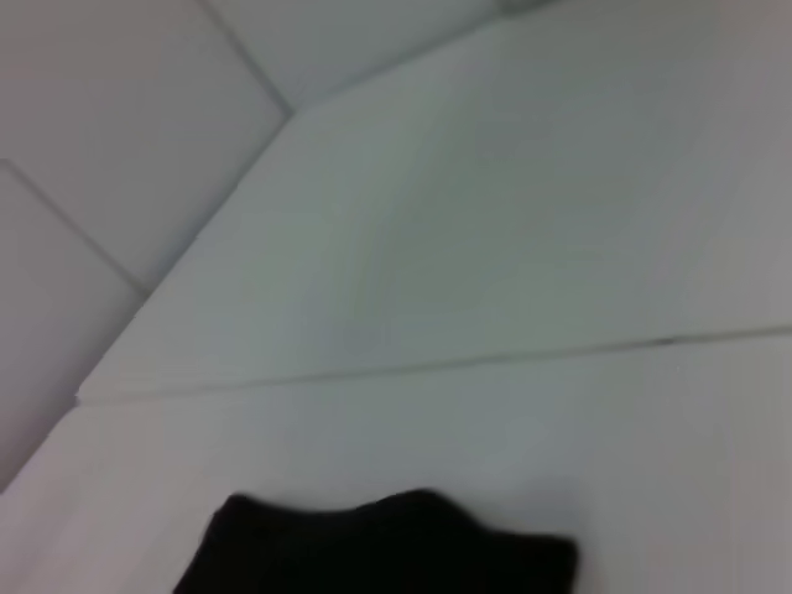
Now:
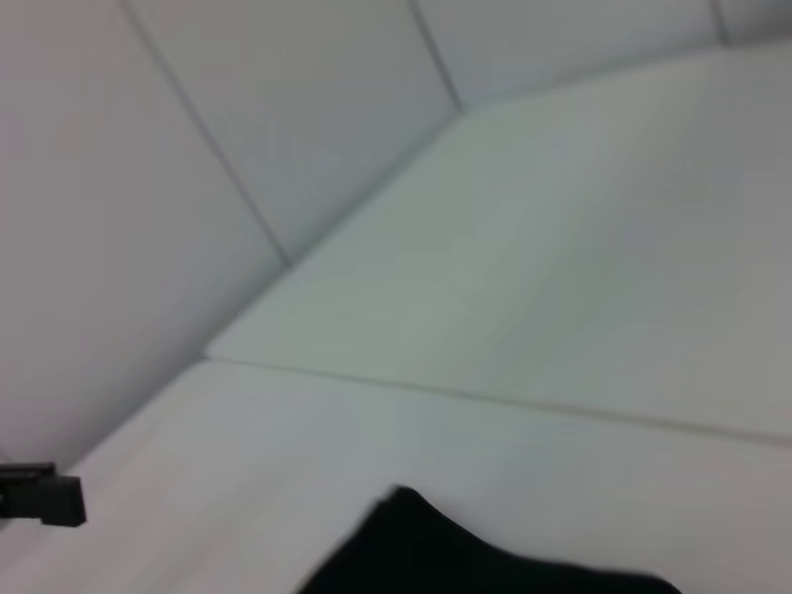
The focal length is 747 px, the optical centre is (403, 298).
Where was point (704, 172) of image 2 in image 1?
[495, 139]
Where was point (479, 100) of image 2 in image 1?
[305, 101]
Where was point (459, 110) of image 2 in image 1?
[289, 113]
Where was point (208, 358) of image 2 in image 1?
[78, 404]
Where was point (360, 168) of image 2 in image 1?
[201, 187]
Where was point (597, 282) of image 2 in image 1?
[414, 257]
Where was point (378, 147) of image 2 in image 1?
[214, 164]
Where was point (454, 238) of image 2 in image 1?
[294, 239]
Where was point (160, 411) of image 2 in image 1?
[36, 466]
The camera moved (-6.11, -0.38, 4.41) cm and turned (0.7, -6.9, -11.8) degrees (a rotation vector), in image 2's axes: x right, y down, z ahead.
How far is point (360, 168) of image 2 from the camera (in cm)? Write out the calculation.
In image 1: (201, 187)
Lens distortion: small
Without the rotation = (201, 187) rotated by (-0.7, 6.9, 11.8) degrees = (320, 170)
Disparity in x = 320 - 360 = -40 px
Pixels from centre = 320 - 403 = -83 px
Depth = (focal length * move right - pixels from centre * move ahead) / disparity = (747 * (-6.11) - (-83) * 4.41) / (-40) = (-4564.17 - (-366.03)) / (-40) = -4198.14 / (-40) = 105.0 cm
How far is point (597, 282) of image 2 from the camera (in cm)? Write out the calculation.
In image 1: (414, 257)
Lens distortion: small
Without the rotation = (414, 257) rotated by (-0.7, 6.9, 11.8) degrees = (511, 278)
Disparity in x = 511 - 597 = -86 px
Pixels from centre = 511 - 403 = 108 px
Depth = (focal length * move right - pixels from centre * move ahead) / disparity = (747 * (-6.11) - 108 * 4.41) / (-86) = (-4564.17 - 476.28) / (-86) = -5040.45 / (-86) = 58.6 cm
